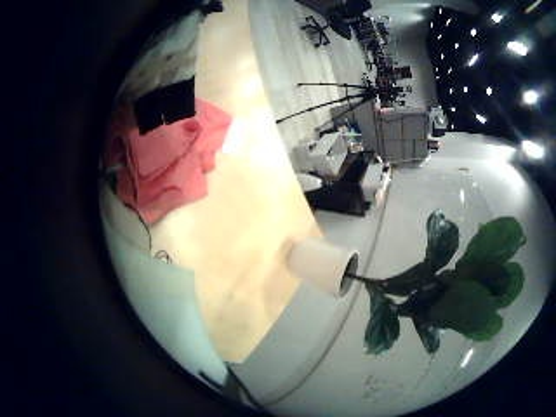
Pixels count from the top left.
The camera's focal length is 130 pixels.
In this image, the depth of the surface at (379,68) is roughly 405 cm.
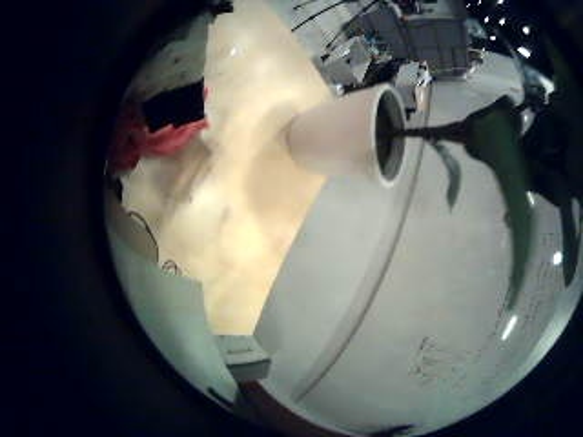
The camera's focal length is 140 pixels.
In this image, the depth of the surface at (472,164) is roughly 62 cm.
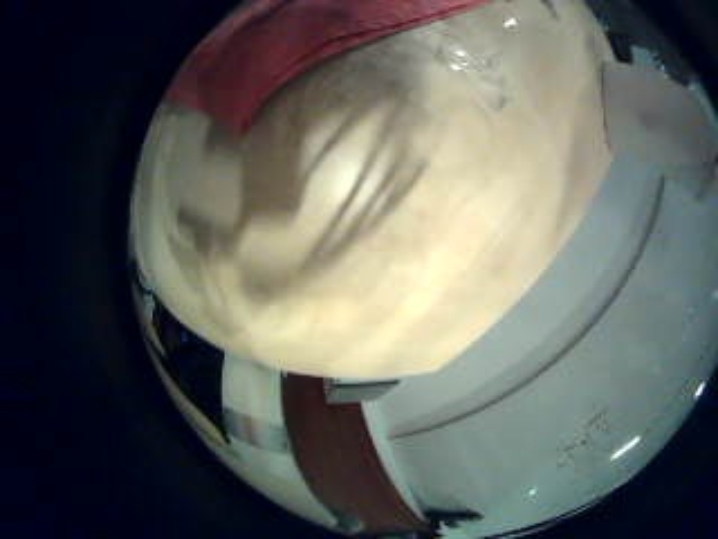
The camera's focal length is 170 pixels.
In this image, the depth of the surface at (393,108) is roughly 7 cm.
